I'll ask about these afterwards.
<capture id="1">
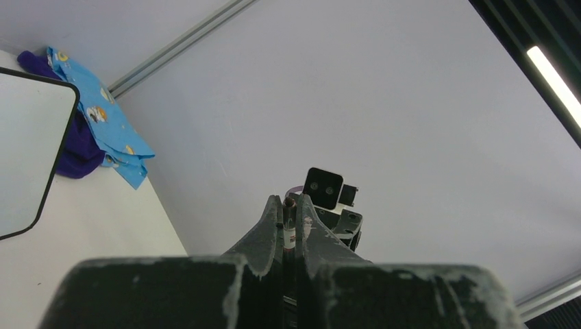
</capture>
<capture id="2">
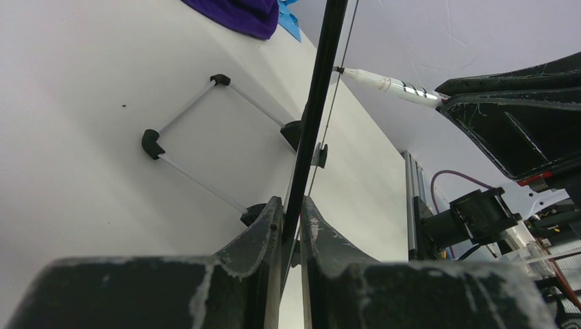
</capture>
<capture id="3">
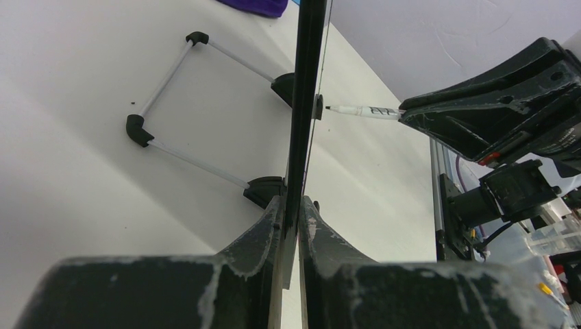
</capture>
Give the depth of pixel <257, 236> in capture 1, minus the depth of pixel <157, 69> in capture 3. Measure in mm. -167
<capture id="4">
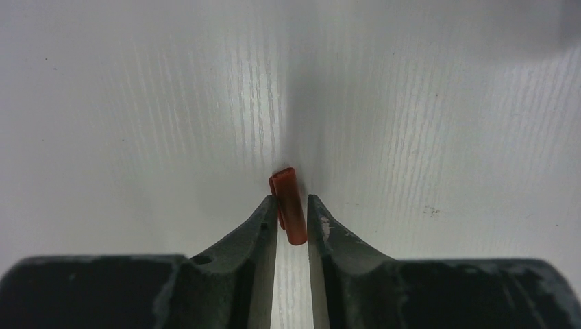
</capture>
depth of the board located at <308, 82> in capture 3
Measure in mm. 81
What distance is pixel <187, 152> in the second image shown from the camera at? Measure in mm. 253
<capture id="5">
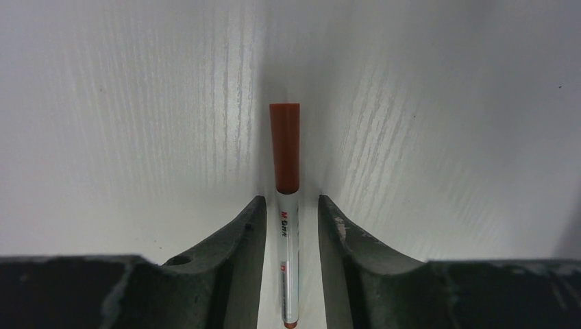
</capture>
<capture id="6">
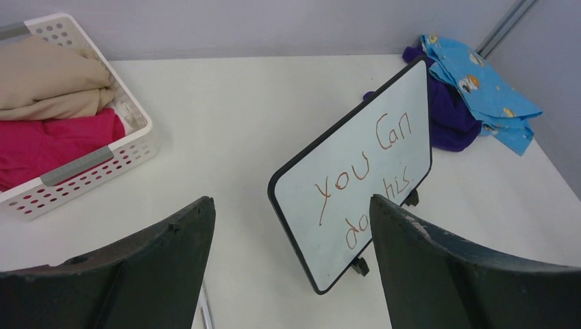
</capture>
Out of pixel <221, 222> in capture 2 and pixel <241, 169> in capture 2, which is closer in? pixel <221, 222> in capture 2
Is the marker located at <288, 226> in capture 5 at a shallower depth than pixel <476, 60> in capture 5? no
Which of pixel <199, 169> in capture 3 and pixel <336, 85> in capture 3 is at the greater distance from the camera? pixel <336, 85> in capture 3
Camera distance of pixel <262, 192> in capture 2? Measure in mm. 296
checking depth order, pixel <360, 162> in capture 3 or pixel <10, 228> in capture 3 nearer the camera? pixel <10, 228> in capture 3
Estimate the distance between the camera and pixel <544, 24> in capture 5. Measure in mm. 112
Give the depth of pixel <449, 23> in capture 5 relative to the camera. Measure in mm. 112
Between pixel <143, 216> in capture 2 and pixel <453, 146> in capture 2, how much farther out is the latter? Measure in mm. 587
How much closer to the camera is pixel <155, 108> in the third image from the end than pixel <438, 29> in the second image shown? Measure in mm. 519
